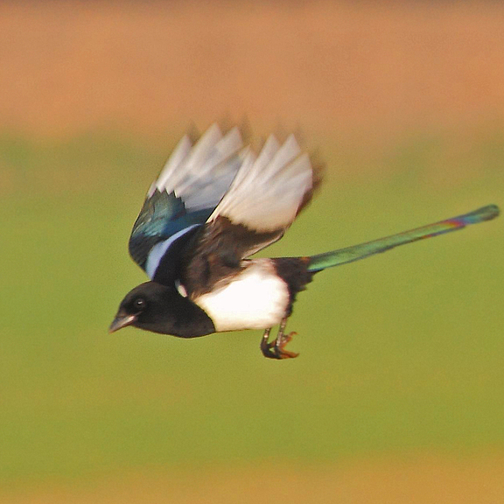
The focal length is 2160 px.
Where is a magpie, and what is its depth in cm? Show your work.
Location: (227, 232)
Endpoints: (122, 300), (495, 206)
Span in the image = √((495 − 122)² + (300 − 206)²) = 385 px
True span ≈ 43.0 cm
Distance from the camera = focal length × true span / span in the image = 2160 × 43.0 / 385 = 241.2 cm
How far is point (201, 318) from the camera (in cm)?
240.0
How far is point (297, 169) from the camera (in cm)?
235.8
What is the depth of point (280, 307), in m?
2.426
